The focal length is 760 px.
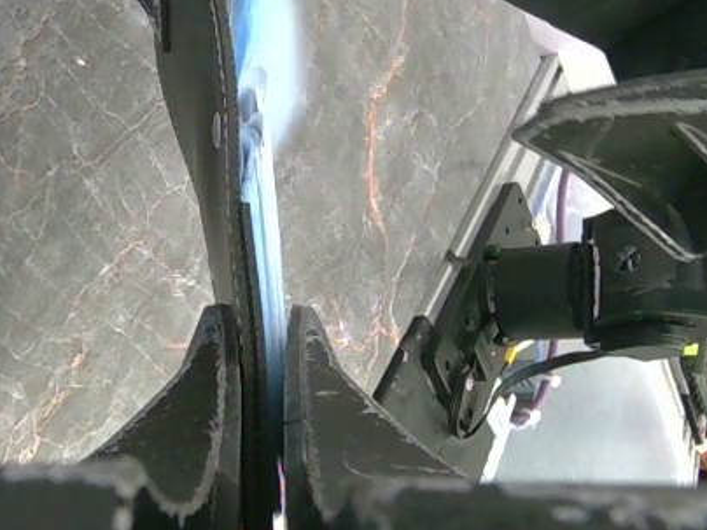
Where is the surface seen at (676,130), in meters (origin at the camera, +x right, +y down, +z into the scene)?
(0.070, -0.030, 0.173)

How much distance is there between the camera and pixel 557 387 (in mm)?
626

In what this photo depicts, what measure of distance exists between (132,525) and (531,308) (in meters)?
0.467

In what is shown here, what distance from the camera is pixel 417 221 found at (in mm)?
466

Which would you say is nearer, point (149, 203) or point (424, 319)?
point (149, 203)

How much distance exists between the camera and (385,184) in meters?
0.441

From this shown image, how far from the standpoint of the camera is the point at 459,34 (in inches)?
21.65

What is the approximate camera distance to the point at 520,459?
0.555 m

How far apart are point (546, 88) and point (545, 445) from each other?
310 millimetres

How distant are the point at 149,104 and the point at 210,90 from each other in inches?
6.97

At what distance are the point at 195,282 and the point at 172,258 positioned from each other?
1.5cm

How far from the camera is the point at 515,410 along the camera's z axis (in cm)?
55.5

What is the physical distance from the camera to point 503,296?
49.6 cm

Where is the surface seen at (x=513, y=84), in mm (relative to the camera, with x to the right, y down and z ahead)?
(130, -149, 630)

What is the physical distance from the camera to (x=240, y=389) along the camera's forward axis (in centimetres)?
10.1

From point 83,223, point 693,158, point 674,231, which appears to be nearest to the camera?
point 693,158

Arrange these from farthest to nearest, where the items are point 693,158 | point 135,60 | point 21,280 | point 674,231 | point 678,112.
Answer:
1. point 135,60
2. point 21,280
3. point 674,231
4. point 693,158
5. point 678,112

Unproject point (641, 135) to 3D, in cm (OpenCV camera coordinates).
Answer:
(6.3, -2.9, 17.3)

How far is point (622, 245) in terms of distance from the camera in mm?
449

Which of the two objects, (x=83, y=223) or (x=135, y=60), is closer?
(x=83, y=223)

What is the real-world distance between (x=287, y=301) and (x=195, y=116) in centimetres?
22.1

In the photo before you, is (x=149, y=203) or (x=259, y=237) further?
(x=149, y=203)

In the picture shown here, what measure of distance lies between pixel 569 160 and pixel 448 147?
0.341 m
